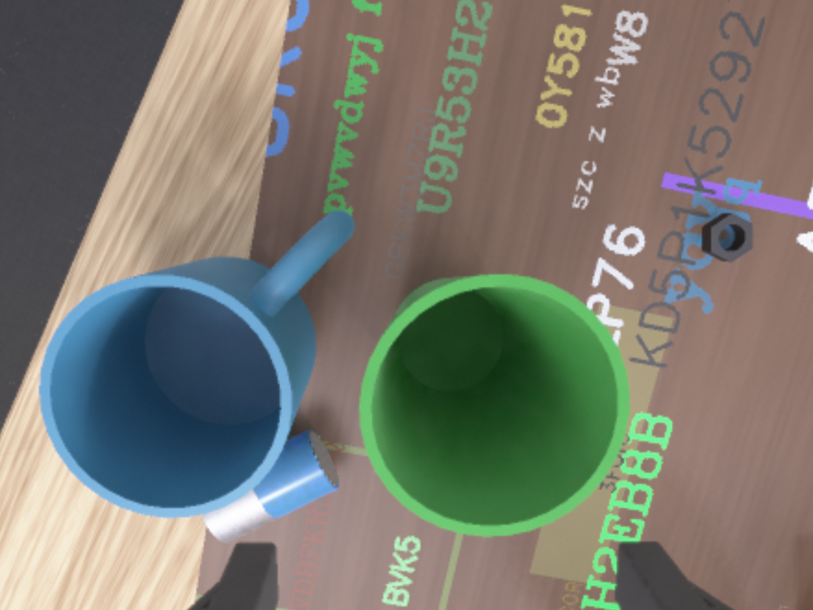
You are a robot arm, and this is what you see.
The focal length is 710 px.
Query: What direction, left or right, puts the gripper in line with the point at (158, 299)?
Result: Left.
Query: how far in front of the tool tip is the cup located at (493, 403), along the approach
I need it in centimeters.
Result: 13.8 centimeters.
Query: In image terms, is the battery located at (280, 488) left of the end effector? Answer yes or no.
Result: Yes.
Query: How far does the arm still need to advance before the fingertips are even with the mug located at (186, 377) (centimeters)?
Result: 16.1 centimeters.
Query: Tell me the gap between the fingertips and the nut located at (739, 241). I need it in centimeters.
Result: 21.3 centimeters.
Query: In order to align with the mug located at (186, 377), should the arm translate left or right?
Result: Left.
